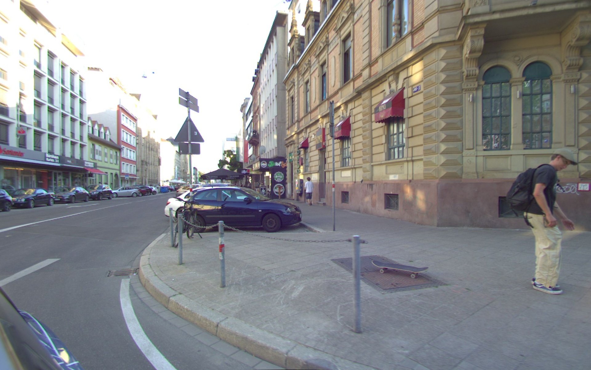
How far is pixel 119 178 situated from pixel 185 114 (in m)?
56.5

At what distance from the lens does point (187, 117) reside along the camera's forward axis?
862 centimetres

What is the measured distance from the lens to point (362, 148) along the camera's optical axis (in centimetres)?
1304

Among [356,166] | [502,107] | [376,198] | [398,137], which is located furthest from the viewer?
[356,166]

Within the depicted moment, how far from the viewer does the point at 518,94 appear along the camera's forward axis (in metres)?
8.00

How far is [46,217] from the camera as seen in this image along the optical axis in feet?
51.4

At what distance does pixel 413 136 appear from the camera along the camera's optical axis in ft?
32.3

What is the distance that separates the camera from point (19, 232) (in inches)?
401

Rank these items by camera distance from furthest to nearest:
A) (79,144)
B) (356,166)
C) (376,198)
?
(79,144), (356,166), (376,198)

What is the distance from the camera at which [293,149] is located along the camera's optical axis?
945 inches

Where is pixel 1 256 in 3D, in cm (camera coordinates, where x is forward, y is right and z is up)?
(672, -633, -155)

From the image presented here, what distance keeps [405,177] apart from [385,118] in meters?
2.52

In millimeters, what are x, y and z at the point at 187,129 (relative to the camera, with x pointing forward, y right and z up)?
(8545, -2864, 1473)

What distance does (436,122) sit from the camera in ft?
28.4

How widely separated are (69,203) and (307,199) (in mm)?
21665

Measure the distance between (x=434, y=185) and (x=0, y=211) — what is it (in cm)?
2307

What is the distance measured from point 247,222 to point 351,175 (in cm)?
659

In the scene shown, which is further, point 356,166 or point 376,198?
point 356,166

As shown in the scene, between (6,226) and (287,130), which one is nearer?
(6,226)

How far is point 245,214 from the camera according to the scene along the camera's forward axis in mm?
9406

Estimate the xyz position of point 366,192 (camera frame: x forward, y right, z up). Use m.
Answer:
(12.63, 3.11, -0.34)

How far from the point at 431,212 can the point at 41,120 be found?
126 feet

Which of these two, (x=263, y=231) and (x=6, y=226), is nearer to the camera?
(x=263, y=231)
